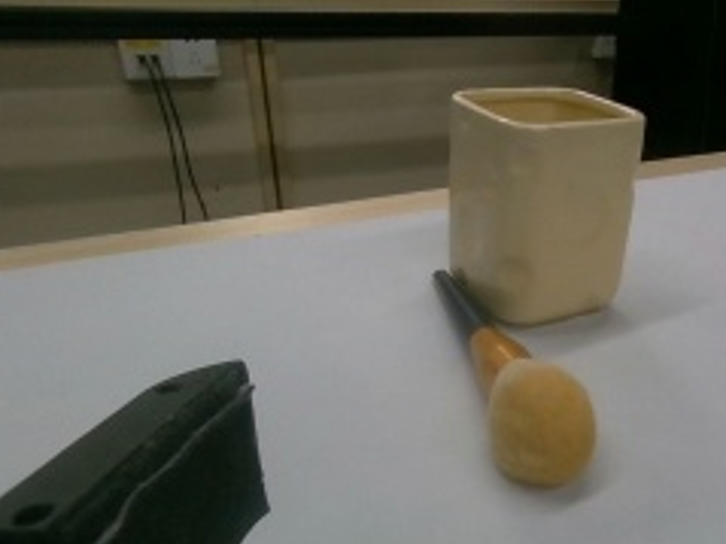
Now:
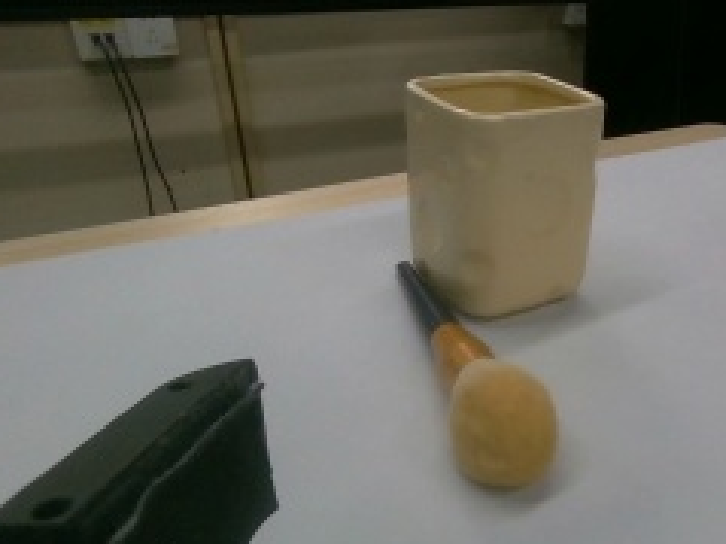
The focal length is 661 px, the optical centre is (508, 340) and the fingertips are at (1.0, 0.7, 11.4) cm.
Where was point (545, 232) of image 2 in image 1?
[583, 241]
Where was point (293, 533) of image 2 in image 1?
[314, 530]
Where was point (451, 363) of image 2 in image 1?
[489, 364]
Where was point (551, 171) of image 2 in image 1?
[591, 181]
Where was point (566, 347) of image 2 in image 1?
[603, 355]
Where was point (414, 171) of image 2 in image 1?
[456, 180]
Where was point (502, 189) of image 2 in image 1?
[544, 197]
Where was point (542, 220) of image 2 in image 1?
[581, 229]
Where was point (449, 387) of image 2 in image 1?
[488, 388]
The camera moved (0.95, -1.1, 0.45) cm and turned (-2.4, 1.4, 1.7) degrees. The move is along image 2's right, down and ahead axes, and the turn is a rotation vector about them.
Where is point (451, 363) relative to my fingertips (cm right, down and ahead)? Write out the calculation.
Match in image 1: (489, 364)
Lens distortion: small
Corrected for the turn = (489, 364) rotated by (2.4, -1.4, -1.7) degrees = (473, 337)
Parallax in y = 337 - 363 = -26 px
Pixels from centre = 337 - 340 = -3 px
Depth = (focal length * move down - pixels from centre * move ahead) / parallax = (661 * (-1.1) - (-3) * 0.45) / (-26) = (-727.1 - (-1.35)) / (-26) = -725.75 / (-26) = 27.9 cm
Right of the camera = (x - centre x) * depth / focal length = (451 - 508) * 27.9 / 661 = -2.4 cm
Down from the camera = (y - centre y) * depth / focal length = (363 - 340) * 27.9 / 661 = 1.0 cm
From the fingertips = (right, down, depth) - fingertips = (-2.4, 1.0, 27.9) - (1.0, 0.7, 11.4) = (-3.4, 0.3, 16.5) cm
Between the fingers? no
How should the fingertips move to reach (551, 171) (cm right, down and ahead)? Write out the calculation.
Match in image 1: (591, 181)
Lens distortion: small
Corrected for the turn = (591, 181) rotated by (2.4, -1.4, -1.7) degrees = (570, 150)
Parallax in y = 150 - 171 = -21 px
Pixels from centre = 150 - 340 = -190 px
Depth = (focal length * move down - pixels from centre * move ahead) / parallax = (661 * (-1.1) - (-190) * 0.45) / (-21) = (-727.1 - (-85.5)) / (-21) = -641.6 / (-21) = 30.6 cm
Right of the camera = (x - centre x) * depth / focal length = (551 - 508) * 30.6 / 661 = 2.0 cm
Down from the camera = (y - centre y) * depth / focal length = (171 - 340) * 30.6 / 661 = -7.8 cm
From the fingertips = (right, down, depth) - fingertips = (2.0, -7.8, 30.6) - (1.0, 0.7, 11.4) = (1.0, -8.5, 19.2) cm
Between the fingers? no
